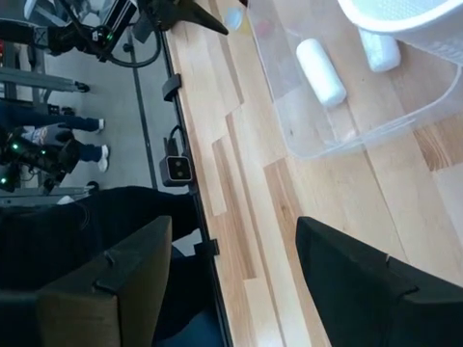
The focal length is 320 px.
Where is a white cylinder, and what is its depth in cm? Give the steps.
Position in the image: (318, 70)
Edges: (303, 42), (337, 104)
Span in pixels = √((337 − 303)² + (104 − 42)²) = 71 px
Actual span ≈ 7.9 cm
Distance = focal length × actual span ÷ span in pixels = 320 × 7.9 ÷ 71 = 35.6 cm
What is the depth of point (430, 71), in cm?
27.2
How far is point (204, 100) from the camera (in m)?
0.525
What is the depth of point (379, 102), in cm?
30.6
